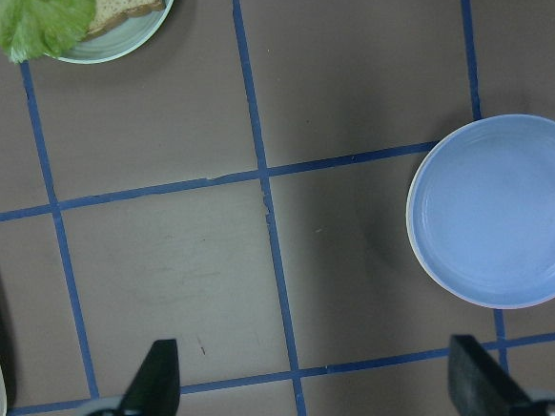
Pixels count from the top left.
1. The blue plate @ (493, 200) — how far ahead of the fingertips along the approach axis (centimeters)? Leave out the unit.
33.2
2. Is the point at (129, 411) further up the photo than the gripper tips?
no
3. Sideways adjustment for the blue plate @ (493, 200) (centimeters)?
right: 22.5
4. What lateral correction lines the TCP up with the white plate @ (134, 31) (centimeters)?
left: 16.7
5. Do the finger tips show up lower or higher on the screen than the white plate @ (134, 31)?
lower
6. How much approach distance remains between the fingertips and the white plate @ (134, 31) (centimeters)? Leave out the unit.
33.9
